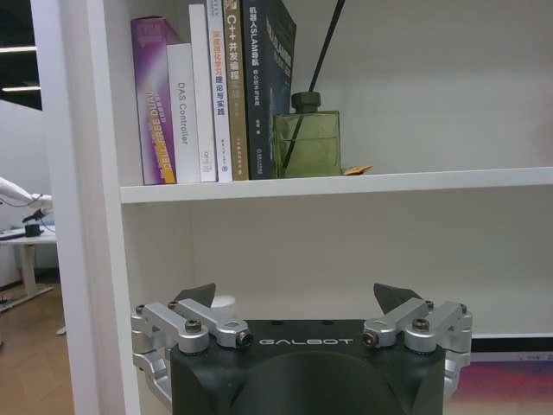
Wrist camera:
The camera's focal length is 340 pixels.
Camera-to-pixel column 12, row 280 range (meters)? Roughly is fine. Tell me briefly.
Pixel column 12, row 280 has a depth from the camera of 3.39 m.

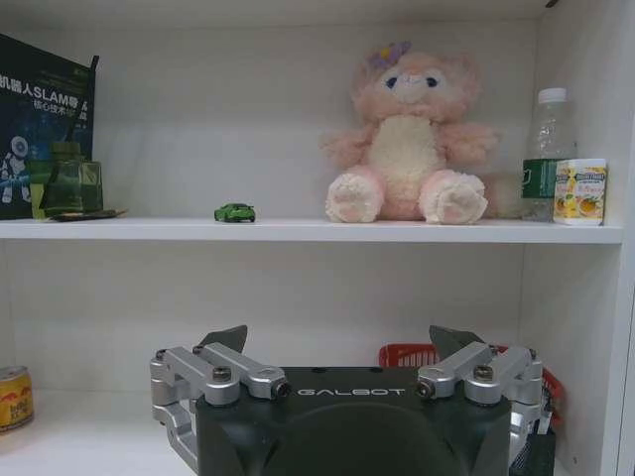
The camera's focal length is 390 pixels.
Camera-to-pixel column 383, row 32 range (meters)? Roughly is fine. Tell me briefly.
Pixel column 383, row 32 has a depth from the camera of 0.65 m.

